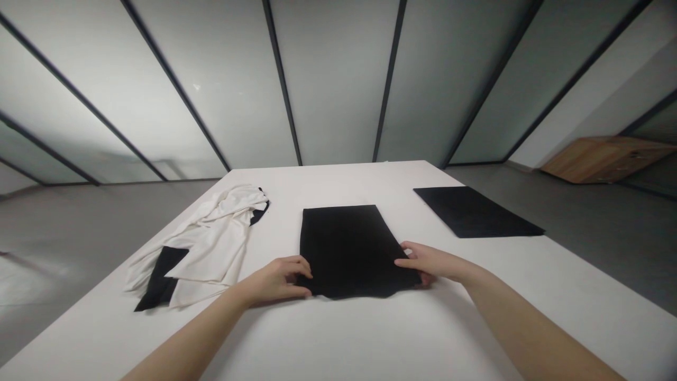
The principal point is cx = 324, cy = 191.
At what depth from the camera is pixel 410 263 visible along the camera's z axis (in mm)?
381

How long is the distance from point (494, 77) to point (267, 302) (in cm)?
273.8

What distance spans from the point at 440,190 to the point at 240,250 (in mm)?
833

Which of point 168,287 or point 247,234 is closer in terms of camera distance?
point 168,287

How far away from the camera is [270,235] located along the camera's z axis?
21.08 inches

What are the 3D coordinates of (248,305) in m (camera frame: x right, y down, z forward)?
(-0.149, 0.297, 0.324)

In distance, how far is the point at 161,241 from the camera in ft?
1.67

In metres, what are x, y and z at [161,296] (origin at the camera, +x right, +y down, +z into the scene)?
(-0.364, 0.311, 0.367)

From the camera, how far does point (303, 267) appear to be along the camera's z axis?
376 millimetres

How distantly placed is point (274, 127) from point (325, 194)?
1.70m

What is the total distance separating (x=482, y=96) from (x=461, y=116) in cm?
25.4

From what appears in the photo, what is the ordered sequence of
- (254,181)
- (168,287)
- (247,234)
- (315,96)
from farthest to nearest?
(315,96), (254,181), (247,234), (168,287)

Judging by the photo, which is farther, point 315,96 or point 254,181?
point 315,96

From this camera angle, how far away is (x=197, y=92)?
166.6 cm

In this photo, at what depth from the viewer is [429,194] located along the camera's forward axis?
699mm

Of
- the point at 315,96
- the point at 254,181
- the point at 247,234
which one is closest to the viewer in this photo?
the point at 247,234

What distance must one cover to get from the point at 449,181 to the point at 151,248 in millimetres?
1224

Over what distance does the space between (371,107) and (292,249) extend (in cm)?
194.0

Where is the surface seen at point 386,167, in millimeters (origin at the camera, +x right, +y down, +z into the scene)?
(365, -184, 964)

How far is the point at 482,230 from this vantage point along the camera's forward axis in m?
0.50

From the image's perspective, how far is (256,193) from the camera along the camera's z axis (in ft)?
2.36

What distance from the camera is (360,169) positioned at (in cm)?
94.5
